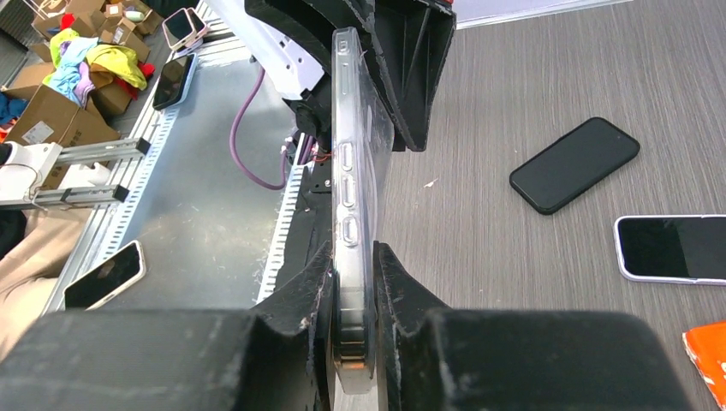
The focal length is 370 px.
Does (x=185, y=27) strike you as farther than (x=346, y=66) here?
Yes

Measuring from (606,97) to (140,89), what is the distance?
2670 millimetres

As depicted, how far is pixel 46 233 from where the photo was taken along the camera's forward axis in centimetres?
85.4

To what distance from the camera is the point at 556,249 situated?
0.444 m

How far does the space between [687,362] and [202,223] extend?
0.677 meters

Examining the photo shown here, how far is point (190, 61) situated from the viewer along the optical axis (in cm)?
87.0

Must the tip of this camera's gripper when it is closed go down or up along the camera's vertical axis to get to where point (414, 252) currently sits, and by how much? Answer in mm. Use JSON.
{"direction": "down", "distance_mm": 45}

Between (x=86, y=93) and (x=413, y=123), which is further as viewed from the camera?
(x=86, y=93)

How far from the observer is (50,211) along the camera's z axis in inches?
33.80

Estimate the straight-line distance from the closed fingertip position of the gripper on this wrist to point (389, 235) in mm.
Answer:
378

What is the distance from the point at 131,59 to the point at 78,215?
202.8 cm

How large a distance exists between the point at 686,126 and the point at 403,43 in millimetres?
457

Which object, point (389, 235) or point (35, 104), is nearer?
point (389, 235)

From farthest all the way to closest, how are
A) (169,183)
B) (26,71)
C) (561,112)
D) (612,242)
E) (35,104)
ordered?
(26,71) > (35,104) > (169,183) > (561,112) > (612,242)

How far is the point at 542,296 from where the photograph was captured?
42.7cm

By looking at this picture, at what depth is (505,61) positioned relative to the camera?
597 millimetres

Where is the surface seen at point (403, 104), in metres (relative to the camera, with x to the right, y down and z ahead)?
(0.022, -0.058, 0.210)

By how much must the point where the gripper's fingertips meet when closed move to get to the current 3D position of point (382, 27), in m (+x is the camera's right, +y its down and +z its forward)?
(0.012, -0.110, 0.042)

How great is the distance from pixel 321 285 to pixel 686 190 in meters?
0.509

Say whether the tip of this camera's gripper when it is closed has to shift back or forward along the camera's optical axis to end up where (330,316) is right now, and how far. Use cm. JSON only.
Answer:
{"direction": "back", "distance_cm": 5.7}

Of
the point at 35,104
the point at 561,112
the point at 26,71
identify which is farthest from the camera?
the point at 26,71

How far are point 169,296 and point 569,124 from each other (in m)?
0.663

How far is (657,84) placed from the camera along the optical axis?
0.496 m

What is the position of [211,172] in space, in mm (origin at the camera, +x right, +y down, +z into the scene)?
(-291, -65, 702)

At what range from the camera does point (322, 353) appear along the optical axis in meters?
0.077

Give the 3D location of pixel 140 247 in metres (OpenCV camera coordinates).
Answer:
(-0.404, 0.073, 0.661)

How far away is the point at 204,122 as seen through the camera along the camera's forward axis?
780 millimetres
